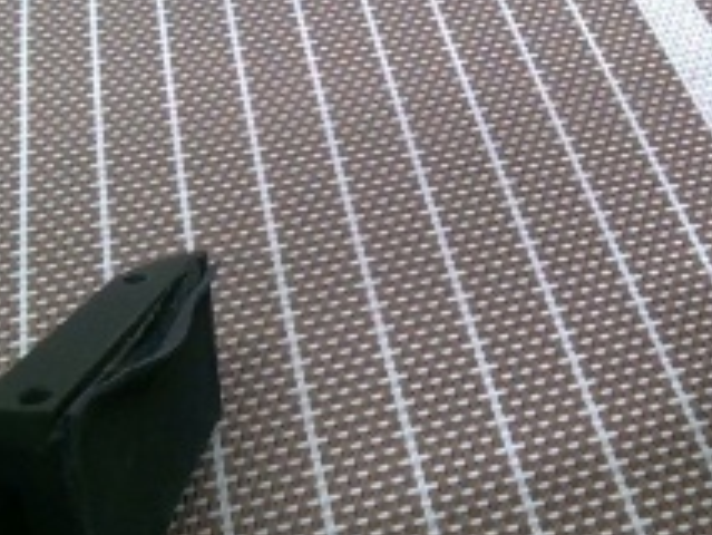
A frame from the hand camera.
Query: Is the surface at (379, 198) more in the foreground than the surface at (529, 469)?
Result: No.
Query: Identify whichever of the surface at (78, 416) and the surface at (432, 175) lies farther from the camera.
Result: The surface at (432, 175).
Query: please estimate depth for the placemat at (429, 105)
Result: 5.0 in.
